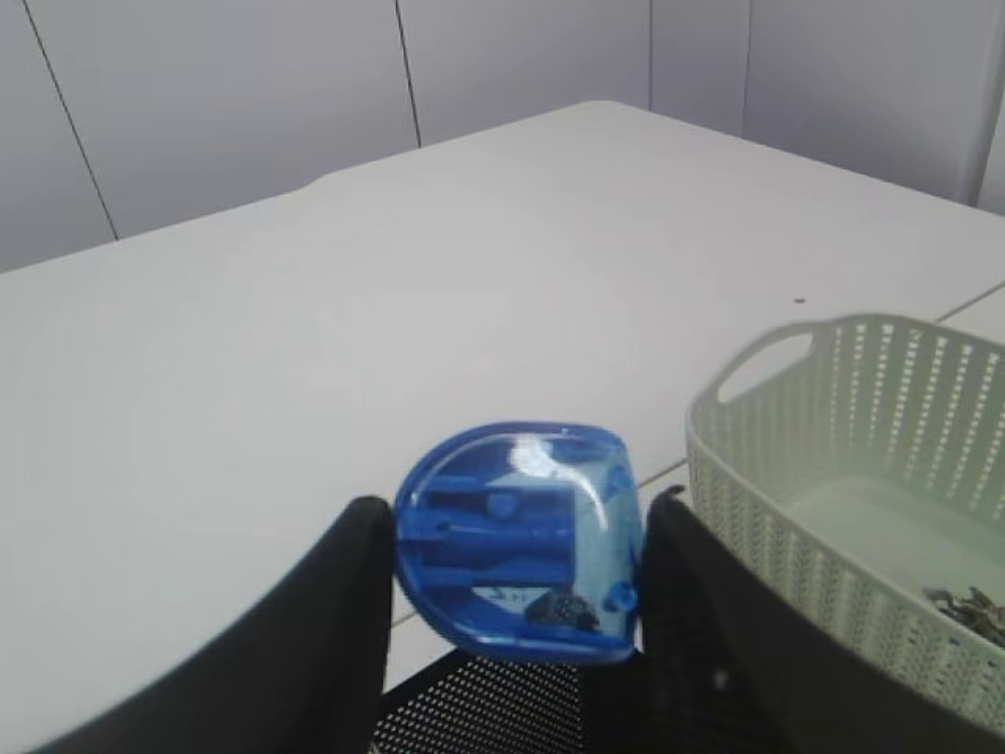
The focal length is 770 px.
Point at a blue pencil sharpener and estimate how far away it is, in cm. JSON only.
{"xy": [518, 527], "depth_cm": 12.4}
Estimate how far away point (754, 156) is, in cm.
78.8
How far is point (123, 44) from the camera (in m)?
0.865
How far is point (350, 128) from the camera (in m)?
1.004
